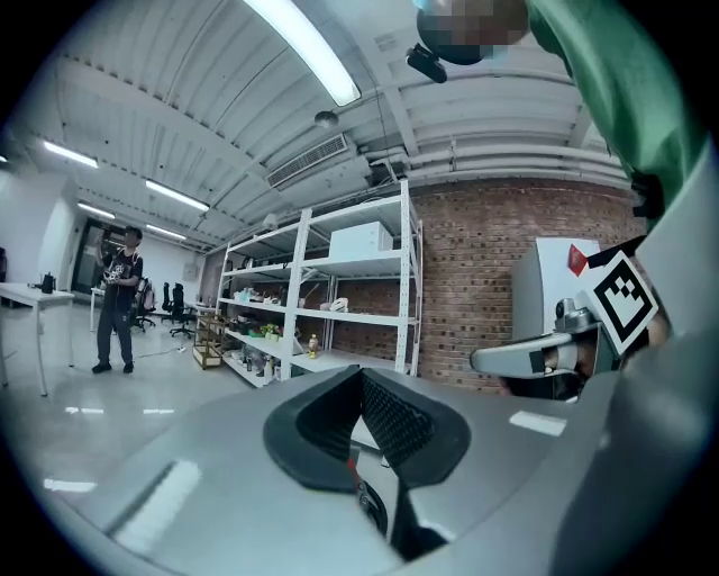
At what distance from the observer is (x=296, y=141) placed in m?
1.589

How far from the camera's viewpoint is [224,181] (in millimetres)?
2127

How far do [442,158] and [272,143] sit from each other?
192.8 cm

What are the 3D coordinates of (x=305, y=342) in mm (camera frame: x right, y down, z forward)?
(-673, 737, 2048)

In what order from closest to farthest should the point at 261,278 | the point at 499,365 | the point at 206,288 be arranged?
the point at 499,365
the point at 261,278
the point at 206,288

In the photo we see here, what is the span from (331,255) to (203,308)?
357.1 centimetres

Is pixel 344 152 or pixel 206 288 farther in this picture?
pixel 206 288

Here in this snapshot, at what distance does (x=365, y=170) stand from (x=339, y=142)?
1.365 ft

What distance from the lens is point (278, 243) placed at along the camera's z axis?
7.032 ft

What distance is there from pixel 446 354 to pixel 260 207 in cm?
389.5

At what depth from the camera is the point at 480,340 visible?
4.098 ft

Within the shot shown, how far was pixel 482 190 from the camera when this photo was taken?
142.0cm

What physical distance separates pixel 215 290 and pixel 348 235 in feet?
12.970

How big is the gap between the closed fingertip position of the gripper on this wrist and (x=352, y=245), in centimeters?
122.0

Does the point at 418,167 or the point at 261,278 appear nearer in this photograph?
the point at 418,167

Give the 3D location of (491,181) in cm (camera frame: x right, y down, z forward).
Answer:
(144.6, -111.7, 137.8)

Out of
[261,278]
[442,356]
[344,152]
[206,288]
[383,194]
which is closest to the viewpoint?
[442,356]

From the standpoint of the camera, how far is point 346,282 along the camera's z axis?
1.966 meters

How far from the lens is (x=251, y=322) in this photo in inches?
90.38

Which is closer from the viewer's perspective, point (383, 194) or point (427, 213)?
point (427, 213)

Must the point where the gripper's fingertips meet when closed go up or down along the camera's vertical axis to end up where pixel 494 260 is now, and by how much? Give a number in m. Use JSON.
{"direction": "up", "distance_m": 0.278}

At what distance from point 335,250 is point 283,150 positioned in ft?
5.423

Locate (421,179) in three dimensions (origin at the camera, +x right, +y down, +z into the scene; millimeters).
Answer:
(723, -1191, 1665)

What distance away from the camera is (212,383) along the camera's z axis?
1.483 meters

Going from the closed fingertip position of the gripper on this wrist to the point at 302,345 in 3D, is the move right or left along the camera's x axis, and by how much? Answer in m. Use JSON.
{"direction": "left", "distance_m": 0.631}

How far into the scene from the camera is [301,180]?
1898 mm

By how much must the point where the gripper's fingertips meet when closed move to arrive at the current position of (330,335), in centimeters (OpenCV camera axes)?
(-31.5, 52.9, 176.6)
